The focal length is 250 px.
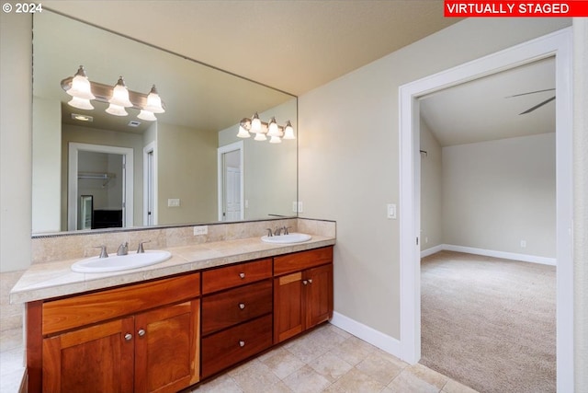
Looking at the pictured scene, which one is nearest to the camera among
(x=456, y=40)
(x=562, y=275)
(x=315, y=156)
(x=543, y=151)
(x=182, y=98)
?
(x=562, y=275)

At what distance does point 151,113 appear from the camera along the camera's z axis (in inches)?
78.2

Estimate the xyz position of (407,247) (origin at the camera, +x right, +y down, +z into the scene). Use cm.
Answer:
(89, 40, 193)

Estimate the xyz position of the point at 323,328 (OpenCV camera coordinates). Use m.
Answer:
(0.30, 1.31, 2.45)

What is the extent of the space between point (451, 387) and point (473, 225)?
4.83 meters

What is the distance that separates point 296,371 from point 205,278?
98 cm

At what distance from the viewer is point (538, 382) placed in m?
1.73

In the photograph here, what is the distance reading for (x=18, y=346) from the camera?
131 centimetres

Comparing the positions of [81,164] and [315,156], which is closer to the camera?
[81,164]

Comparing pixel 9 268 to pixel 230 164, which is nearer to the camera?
pixel 9 268

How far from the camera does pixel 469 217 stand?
5.52 meters

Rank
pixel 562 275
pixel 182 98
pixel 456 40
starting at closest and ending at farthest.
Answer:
pixel 562 275, pixel 456 40, pixel 182 98

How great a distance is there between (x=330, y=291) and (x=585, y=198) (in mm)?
2308

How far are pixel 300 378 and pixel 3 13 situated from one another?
2967 mm

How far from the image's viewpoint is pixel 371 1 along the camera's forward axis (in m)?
1.49

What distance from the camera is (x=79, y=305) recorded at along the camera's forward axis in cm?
124

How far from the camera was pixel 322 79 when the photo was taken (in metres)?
2.49

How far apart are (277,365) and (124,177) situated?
1889 millimetres

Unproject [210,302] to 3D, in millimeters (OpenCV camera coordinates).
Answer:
(-564, 716, 1669)

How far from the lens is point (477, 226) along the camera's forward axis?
5410 mm

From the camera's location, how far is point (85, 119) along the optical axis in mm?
1761

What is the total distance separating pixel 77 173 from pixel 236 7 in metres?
1.58

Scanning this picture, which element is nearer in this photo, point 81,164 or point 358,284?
point 81,164
